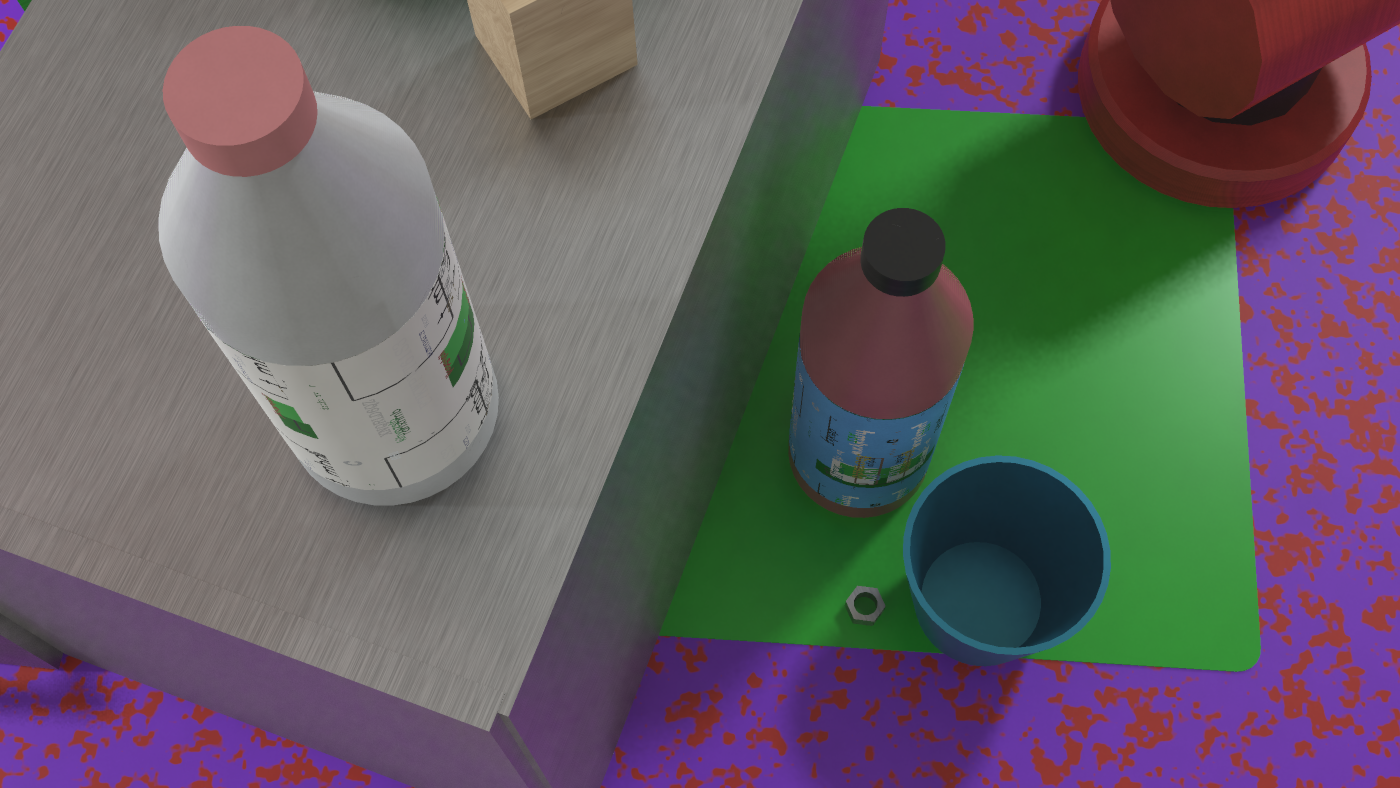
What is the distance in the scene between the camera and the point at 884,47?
2.912ft

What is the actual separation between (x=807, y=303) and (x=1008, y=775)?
0.243 m

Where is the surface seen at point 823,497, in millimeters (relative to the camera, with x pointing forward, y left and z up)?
(776, -58, -49)

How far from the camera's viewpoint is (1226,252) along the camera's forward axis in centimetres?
83.7

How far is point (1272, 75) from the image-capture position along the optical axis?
28.77 inches

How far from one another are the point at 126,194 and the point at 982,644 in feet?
1.237

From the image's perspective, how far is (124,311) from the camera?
1.751 feet

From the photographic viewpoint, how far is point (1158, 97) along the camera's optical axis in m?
0.832

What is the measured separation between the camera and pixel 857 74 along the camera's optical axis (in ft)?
2.646

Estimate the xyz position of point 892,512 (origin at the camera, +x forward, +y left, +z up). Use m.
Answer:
(0.787, -0.092, -0.057)

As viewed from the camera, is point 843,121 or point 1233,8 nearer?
point 1233,8

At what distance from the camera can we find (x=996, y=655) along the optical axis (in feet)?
2.264

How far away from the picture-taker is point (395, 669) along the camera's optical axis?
0.487m

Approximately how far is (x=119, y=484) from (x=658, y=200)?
0.194 metres

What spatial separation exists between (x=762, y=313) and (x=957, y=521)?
0.429 feet

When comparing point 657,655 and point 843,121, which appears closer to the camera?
point 657,655

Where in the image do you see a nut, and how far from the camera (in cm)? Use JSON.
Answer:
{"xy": [872, 596], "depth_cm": 76.6}

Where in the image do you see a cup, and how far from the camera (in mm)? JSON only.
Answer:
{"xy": [1004, 560], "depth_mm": 773}
